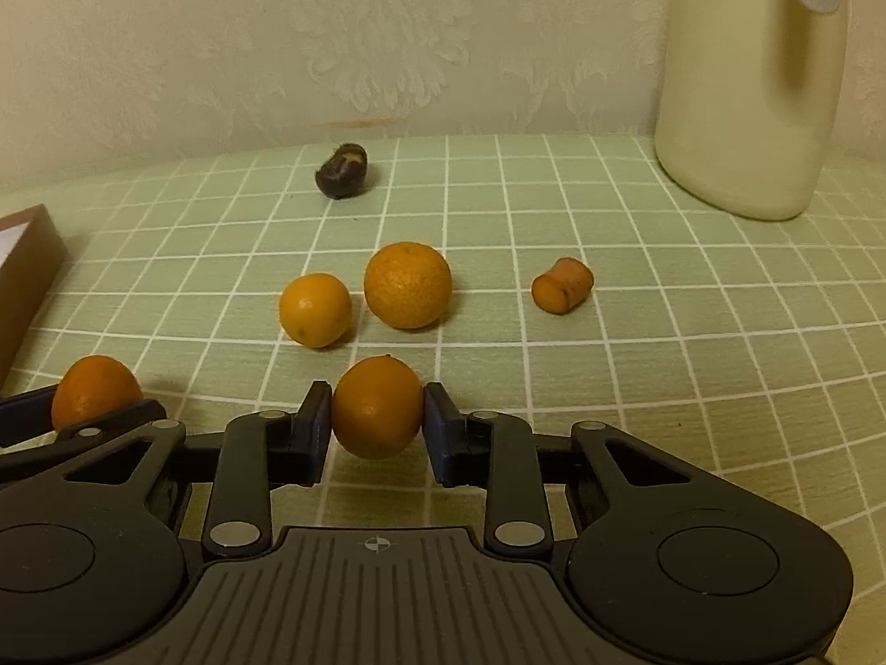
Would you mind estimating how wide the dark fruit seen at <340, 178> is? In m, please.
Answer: Approximately 0.04 meters
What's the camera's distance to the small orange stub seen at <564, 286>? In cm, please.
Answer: Approximately 21 centimeters
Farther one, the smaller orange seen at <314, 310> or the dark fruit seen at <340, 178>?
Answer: The dark fruit
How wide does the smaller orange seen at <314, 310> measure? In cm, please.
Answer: Approximately 3 centimeters
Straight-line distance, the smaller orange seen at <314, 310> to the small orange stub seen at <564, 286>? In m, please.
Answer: Approximately 0.11 meters
